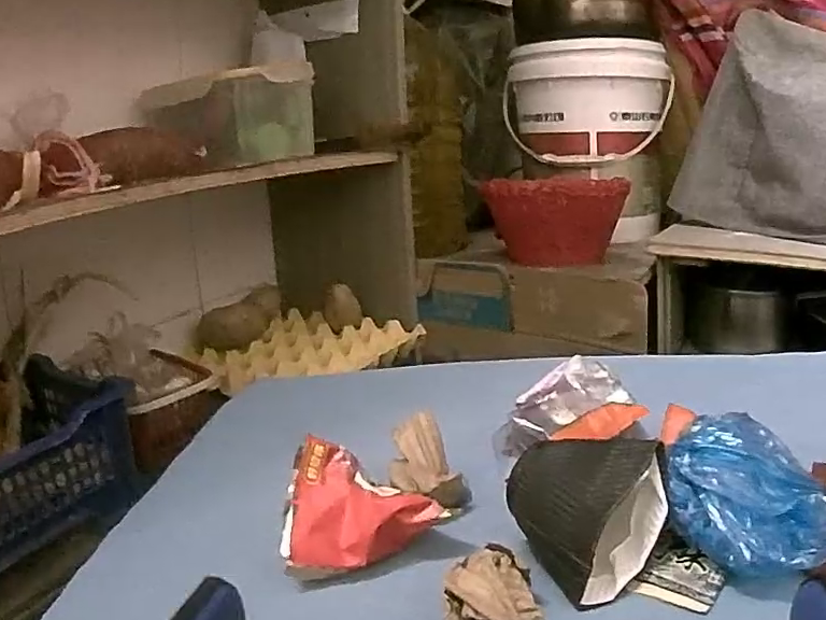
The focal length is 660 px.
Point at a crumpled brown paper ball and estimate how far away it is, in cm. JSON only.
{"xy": [494, 593], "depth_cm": 29.4}
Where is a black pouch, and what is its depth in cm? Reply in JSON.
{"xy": [594, 518], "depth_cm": 31.5}
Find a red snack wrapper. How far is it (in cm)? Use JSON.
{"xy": [346, 512], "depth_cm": 35.1}
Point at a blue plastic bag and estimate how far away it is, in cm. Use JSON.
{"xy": [750, 496], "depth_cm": 32.6}
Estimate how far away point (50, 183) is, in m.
0.50
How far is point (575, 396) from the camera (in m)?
0.43
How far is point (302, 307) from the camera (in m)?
1.06
